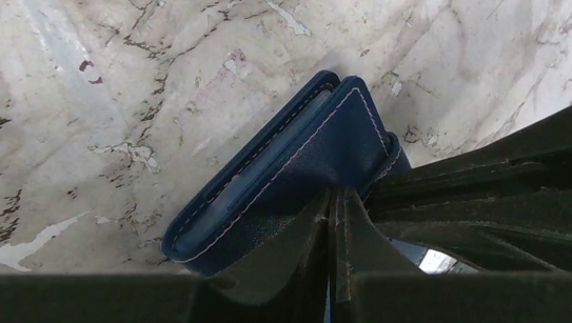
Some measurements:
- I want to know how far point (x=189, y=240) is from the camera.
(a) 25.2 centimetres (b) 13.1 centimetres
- b
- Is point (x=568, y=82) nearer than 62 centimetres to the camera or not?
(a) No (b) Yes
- b
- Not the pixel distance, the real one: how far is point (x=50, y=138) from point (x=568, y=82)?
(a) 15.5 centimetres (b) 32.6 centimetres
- b
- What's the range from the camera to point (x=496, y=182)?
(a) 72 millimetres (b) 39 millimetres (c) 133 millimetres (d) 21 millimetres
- c
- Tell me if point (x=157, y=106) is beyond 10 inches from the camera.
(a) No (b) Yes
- a
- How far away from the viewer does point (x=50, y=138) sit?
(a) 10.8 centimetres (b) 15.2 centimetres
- a
